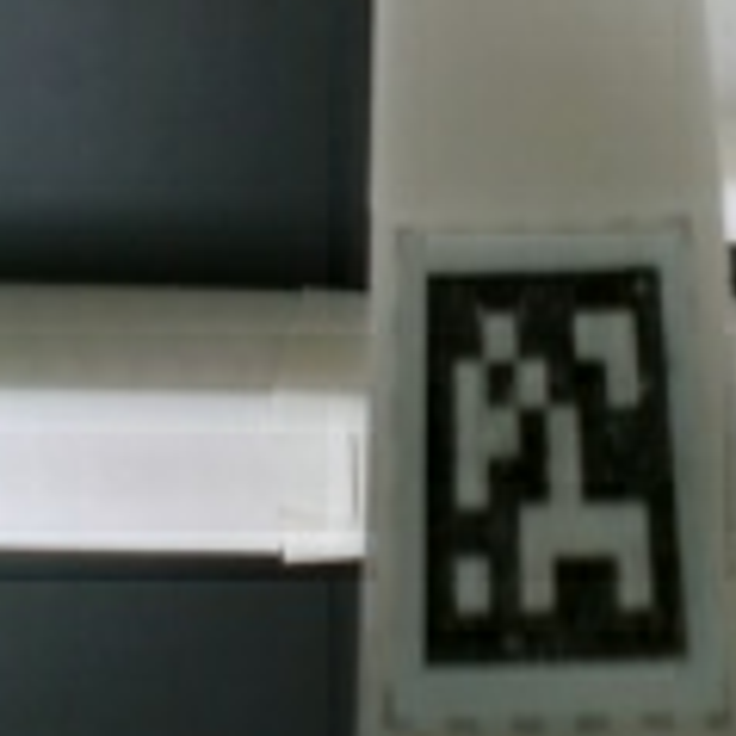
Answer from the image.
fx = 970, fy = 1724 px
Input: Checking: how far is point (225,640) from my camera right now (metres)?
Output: 0.245
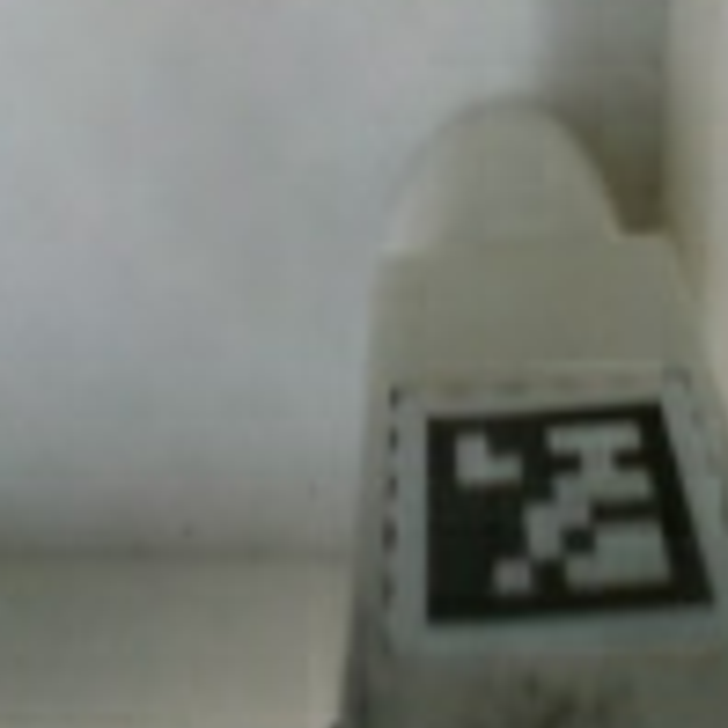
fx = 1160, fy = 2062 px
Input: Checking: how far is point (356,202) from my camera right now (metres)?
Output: 0.145
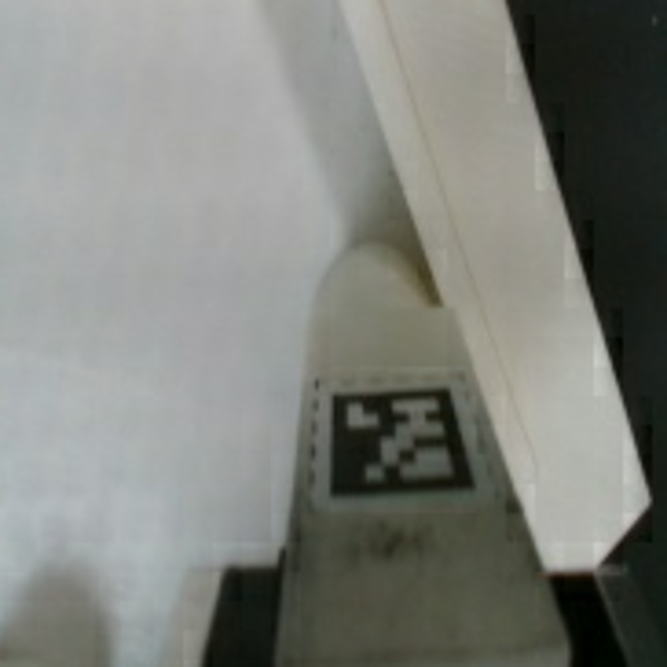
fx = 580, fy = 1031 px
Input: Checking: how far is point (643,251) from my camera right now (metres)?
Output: 0.150
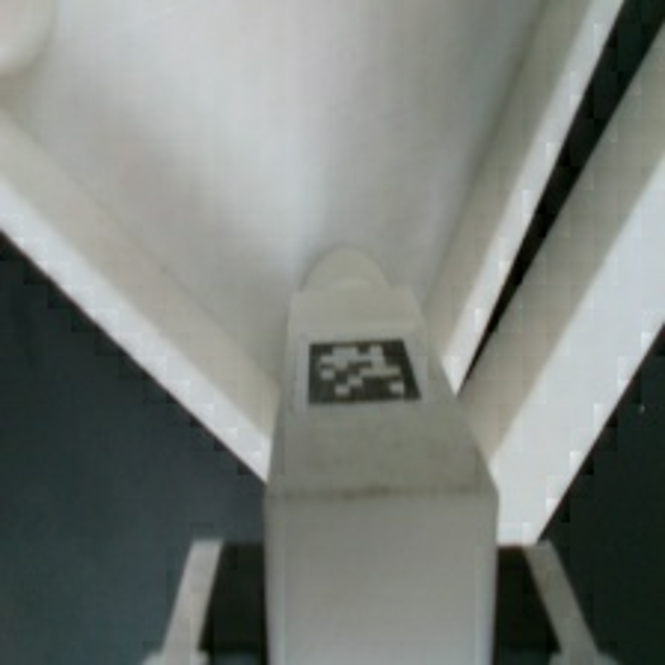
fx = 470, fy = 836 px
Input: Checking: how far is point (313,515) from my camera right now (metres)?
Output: 0.061
